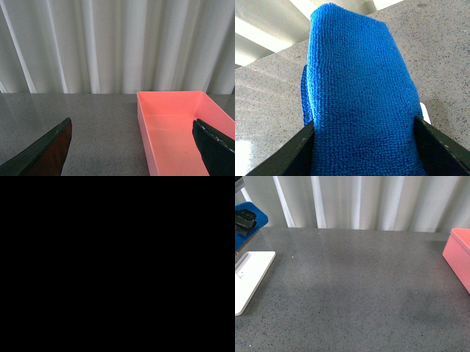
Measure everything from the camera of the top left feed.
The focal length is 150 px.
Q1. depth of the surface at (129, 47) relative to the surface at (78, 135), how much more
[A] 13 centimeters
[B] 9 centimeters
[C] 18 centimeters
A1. A

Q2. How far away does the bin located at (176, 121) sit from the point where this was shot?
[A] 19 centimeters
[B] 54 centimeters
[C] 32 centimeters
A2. B

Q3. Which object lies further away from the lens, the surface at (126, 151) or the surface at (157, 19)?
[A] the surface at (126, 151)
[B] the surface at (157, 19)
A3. B

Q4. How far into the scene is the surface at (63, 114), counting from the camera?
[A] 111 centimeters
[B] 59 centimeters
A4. B

